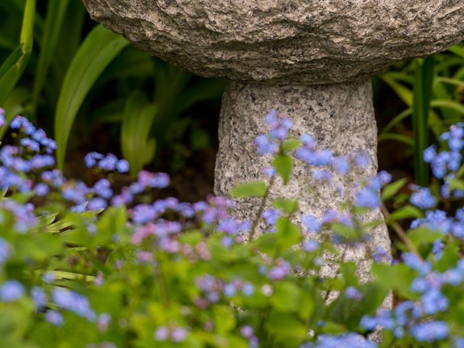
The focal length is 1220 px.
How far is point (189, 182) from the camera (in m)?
1.75
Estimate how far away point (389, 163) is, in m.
1.78
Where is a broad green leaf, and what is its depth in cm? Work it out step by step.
Location: (83, 80)
Endpoints: (57, 161), (106, 29)
Apparent size = √((106 - 57)² + (161 - 29)²) = 141 px
Real size ≈ 17.8 cm
Distance = focal length · real size / apparent size = 1220 · 17.8 / 141 = 154.0 cm
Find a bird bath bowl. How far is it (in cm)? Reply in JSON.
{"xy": [290, 23], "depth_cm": 114.1}
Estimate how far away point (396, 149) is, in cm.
180.8
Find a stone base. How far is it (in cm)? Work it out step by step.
Location: (308, 115)
Endpoints: (222, 106), (386, 228)
Apparent size = √((386 - 222)² + (228 - 106)²) = 204 px
Real size ≈ 21.6 cm
Distance = focal length · real size / apparent size = 1220 · 21.6 / 204 = 129.2 cm
